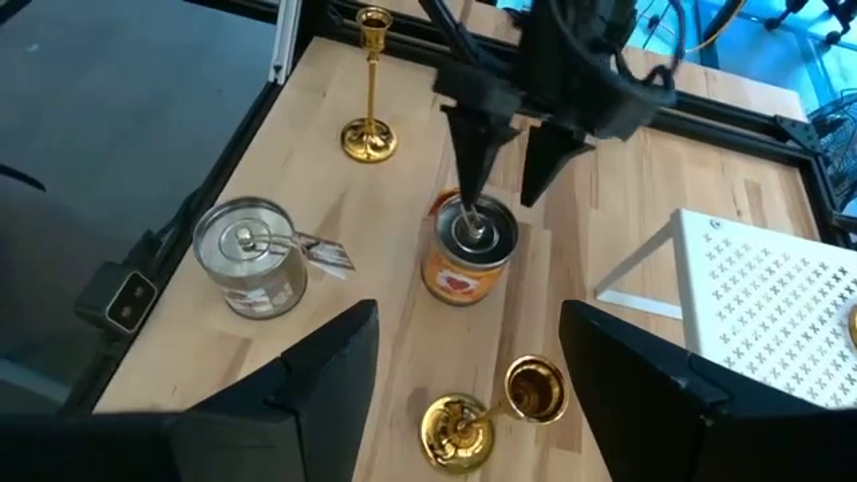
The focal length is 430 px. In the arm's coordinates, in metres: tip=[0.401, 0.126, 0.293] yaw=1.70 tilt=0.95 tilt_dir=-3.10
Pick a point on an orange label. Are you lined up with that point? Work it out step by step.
Orange label: at (458, 281)
Spot straight below the gripper: (406, 459)
Offset right in the picture: about 0.037 m
Offset up in the picture: about 0.138 m
Picture right, in the arm's axes = (cos(yaw), sin(yaw)) = (cos(1.70), sin(1.70)) = (-0.129, 0.992)
Picture up, in the arm's axes = (-sin(yaw), cos(yaw)) = (-0.992, -0.129)
Move = offset right * picture right + offset up * picture up = 0.037 * (-0.129, 0.992) + 0.138 * (-0.992, -0.129) = (-0.142, 0.019) m
New position = tip + move = (0.401, 0.126) + (-0.142, 0.019) = (0.259, 0.145) m
Distance to move = sqrt((-0.142)^2 + 0.019^2) = 0.143 m
Lined up (within 0.02 m)? 0.143 >= 0.02, so no
